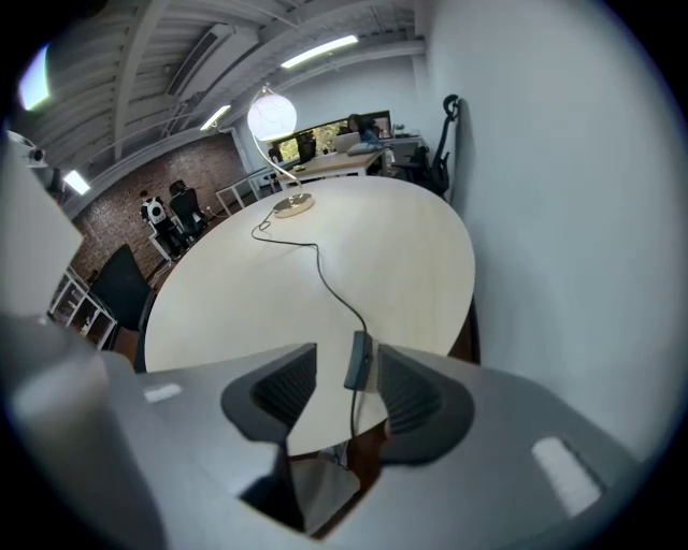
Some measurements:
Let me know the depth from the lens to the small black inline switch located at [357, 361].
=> about 0.145 m
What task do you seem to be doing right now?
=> I seem to be reaching for or gripping the small dark box on the cord.
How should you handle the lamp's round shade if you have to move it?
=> Gently, without squeezing or knocking it.
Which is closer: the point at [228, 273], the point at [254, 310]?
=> the point at [254, 310]
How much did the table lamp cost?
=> I can't tell the lamp's price from this photo.
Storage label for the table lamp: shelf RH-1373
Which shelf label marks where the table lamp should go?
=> The table lamp should go on shelf RH-1373.
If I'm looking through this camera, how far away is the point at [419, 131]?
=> about 2.279 m
